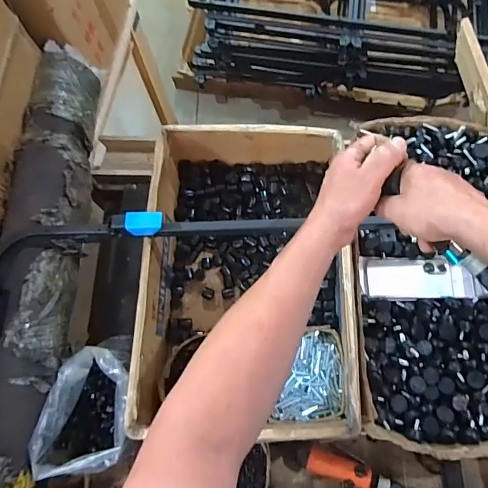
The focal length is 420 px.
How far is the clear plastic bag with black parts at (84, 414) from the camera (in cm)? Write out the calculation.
Opposite edges: (84, 346), (84, 475)
Actual size ~ 20.5 cm
Size in pixels = 475 - 346 = 129 px
Distance from the camera = focal length * actual size / size in pixels = 420 * 20.5 / 129 = 66.7 cm
